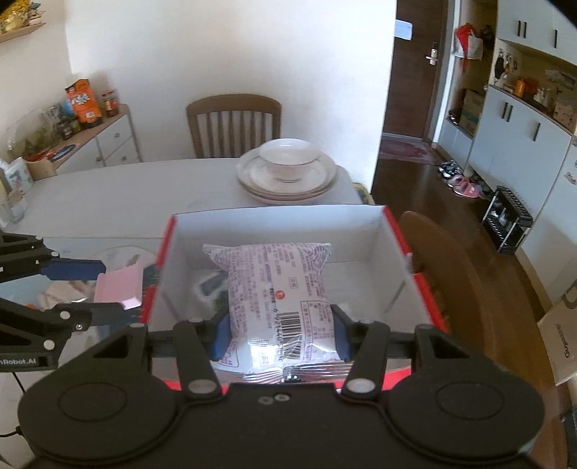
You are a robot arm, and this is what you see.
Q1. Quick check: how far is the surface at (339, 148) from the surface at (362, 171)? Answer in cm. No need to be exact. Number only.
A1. 19

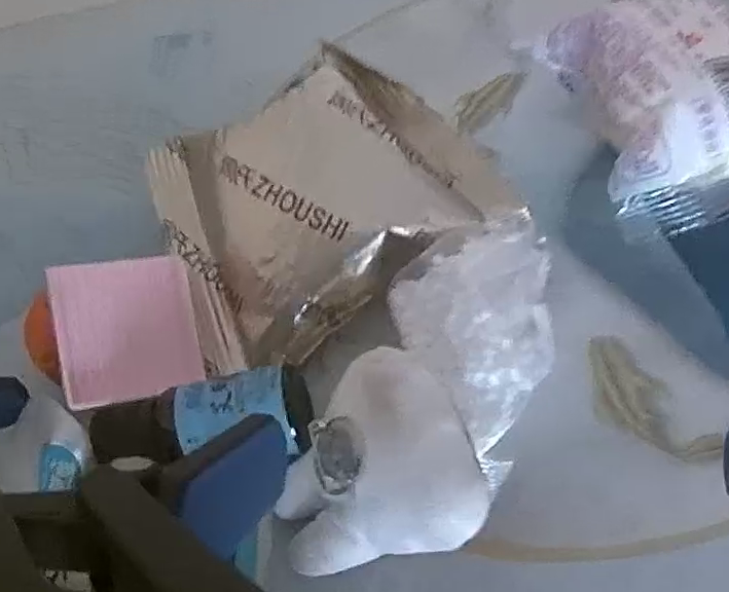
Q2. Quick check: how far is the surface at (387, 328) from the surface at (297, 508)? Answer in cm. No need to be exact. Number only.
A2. 6

